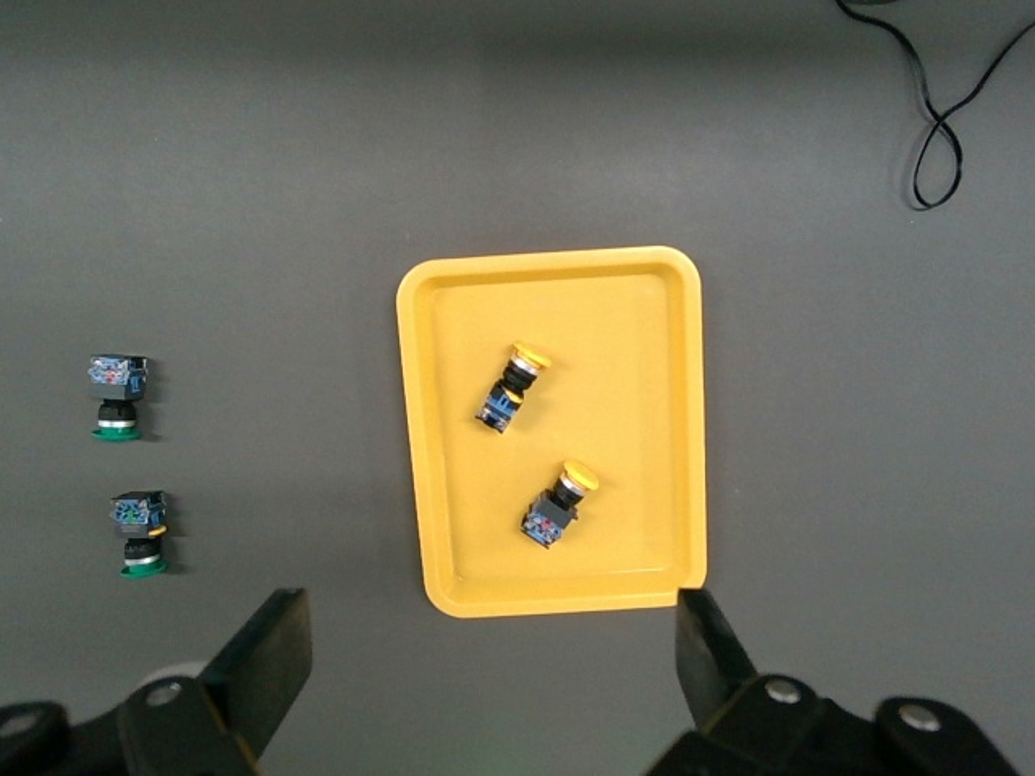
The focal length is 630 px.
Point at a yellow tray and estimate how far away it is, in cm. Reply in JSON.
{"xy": [616, 404], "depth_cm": 58.7}
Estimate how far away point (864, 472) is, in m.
0.595
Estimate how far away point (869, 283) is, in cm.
56.7
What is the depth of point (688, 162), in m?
0.552
